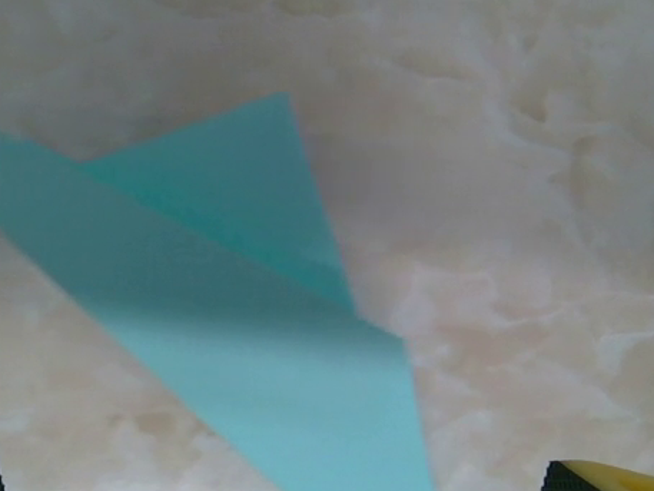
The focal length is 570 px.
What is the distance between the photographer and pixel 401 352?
171mm

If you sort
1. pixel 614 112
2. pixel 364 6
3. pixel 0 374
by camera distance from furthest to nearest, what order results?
pixel 614 112, pixel 364 6, pixel 0 374

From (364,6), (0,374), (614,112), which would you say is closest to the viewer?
(0,374)

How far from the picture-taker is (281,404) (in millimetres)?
161

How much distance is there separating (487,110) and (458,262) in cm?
4.5

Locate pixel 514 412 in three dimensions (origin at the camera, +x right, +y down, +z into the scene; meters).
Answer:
(0.059, 0.054, 0.183)

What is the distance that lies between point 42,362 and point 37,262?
0.027 metres

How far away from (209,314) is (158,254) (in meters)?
0.022

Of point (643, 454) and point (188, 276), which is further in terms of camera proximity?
point (643, 454)

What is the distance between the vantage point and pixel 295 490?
0.164m

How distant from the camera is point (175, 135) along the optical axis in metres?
0.149

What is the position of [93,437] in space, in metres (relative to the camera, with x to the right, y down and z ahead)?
(-0.064, 0.053, 0.146)

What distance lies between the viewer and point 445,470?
0.177m

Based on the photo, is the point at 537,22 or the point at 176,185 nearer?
the point at 176,185

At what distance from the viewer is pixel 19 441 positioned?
141 mm

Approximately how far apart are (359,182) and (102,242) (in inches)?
2.89

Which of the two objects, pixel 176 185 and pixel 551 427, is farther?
pixel 551 427

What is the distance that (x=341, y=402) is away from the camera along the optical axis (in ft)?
0.545

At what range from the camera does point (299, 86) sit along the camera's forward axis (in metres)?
0.158

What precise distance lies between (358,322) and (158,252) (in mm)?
61

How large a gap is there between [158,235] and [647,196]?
0.154m

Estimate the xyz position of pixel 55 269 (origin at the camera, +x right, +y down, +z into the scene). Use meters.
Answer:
(-0.072, 0.006, 0.142)

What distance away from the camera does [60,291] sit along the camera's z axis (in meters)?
0.142
